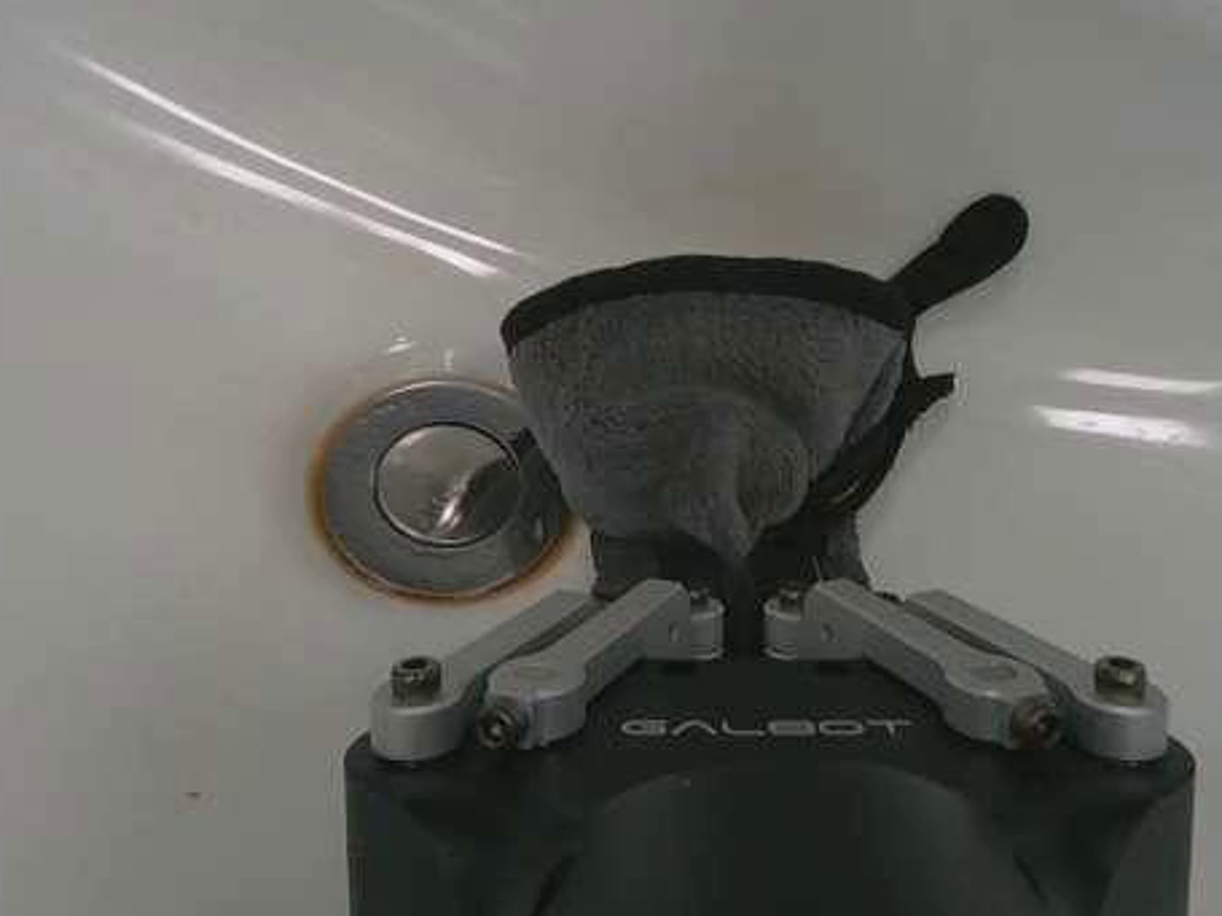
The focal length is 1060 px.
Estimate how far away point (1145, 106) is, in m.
0.235
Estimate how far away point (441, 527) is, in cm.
25.9
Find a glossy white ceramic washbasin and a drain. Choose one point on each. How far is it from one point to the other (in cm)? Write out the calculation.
Glossy white ceramic washbasin: pixel (235, 92), depth ≈ 27.5 cm
Drain: pixel (436, 492), depth ≈ 26.2 cm
Offset across the image ≈ 11.7 cm
Depth offset = 27.5 - 26.2 = 1.3 cm
Straight-line distance = sqrt(offset across the image^2 + depth offset^2) = sqrt(11.7^2 + 1.3^2) = 11.8 cm
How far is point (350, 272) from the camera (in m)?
0.278
